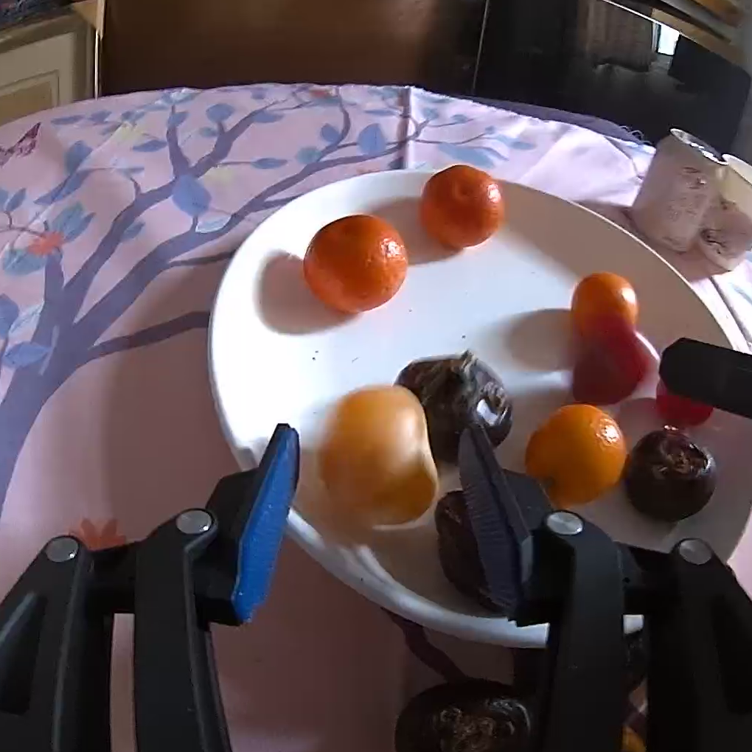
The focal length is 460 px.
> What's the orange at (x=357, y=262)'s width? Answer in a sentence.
I'd estimate 4.5cm.
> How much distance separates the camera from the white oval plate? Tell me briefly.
17.8cm from the camera.
